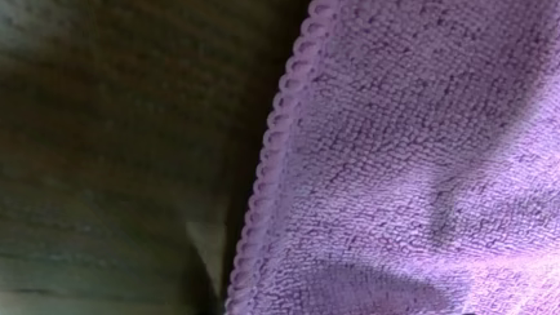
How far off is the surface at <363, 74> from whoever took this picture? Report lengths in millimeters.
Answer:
Close to 79 millimeters.
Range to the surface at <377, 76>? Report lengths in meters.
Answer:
The camera is 0.080 meters from the surface at <377, 76>.
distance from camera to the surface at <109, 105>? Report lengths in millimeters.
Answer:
68 millimeters.
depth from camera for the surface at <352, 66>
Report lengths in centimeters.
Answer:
About 7.8 centimeters.
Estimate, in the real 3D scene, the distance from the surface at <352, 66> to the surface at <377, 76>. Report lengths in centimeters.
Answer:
Straight line: 0.6 centimeters.
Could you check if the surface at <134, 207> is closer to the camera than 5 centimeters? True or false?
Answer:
False
